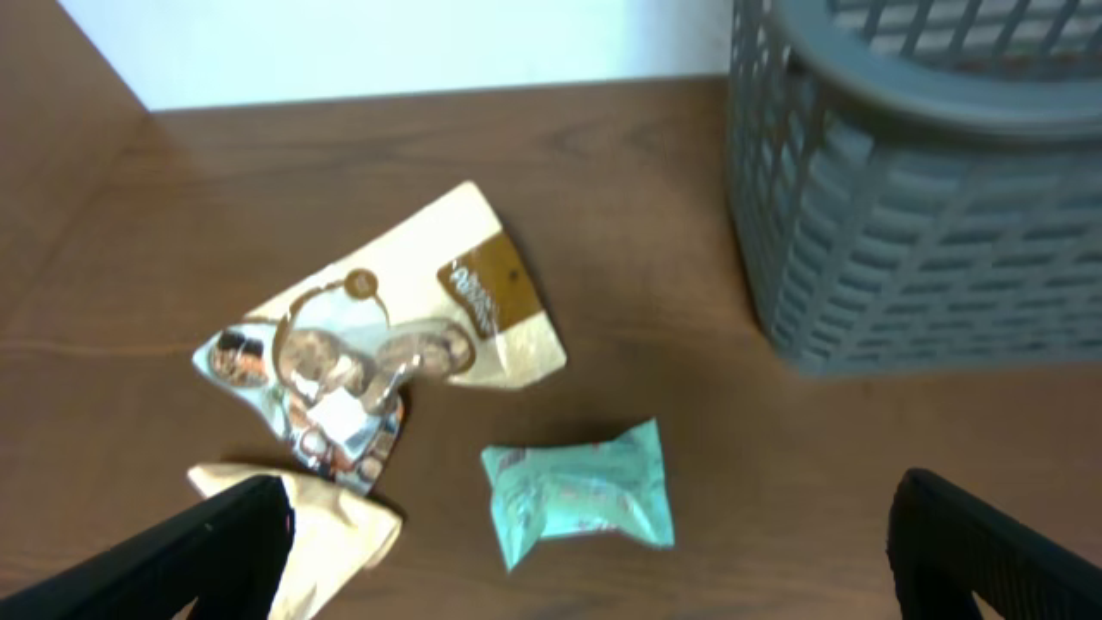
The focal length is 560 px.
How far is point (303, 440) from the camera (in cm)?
39.5
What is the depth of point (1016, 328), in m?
0.338
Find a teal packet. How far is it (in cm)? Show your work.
Position in the image: (575, 489)
Opposite edges: (492, 511), (663, 483)
Apparent span = √((663 - 492)² + (511 - 483)²) = 173 px
Actual span ≈ 11.2 cm
Distance from the camera = focal length · actual span / apparent span = 560 · 11.2 / 173 = 36.3 cm
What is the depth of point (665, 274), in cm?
48.0
